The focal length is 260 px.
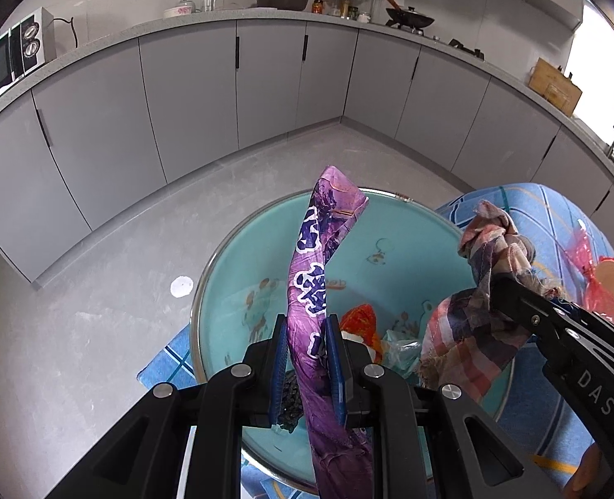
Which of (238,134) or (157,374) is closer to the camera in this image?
(157,374)

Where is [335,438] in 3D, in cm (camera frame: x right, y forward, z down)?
(1.2, 8.4, 7.8)

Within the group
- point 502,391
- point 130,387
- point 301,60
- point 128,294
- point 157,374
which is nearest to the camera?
point 502,391

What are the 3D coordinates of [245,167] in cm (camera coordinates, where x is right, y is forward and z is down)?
(-31.2, 122.9, -42.0)

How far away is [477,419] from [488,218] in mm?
114

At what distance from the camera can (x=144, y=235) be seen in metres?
0.90

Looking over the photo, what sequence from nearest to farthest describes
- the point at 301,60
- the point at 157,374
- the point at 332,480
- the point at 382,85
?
1. the point at 332,480
2. the point at 157,374
3. the point at 301,60
4. the point at 382,85

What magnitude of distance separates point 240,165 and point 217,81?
0.48m

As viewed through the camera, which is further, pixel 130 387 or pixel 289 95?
pixel 289 95

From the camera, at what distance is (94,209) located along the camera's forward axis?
737 millimetres

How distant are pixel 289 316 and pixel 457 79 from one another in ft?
4.81

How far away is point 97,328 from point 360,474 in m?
0.95

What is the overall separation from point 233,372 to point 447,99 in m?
1.51

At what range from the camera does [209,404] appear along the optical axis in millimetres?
59

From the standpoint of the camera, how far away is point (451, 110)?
3.518ft

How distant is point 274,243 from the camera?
208 mm

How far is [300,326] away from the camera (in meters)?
0.11

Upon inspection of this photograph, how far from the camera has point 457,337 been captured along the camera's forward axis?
0.12 meters

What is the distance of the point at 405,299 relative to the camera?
267mm

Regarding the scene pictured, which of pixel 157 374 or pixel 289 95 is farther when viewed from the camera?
pixel 289 95

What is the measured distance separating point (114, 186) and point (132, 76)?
1.408 feet

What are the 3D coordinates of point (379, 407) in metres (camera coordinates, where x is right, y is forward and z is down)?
(0.021, 0.061, 0.045)

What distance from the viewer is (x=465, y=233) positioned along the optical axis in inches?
5.17
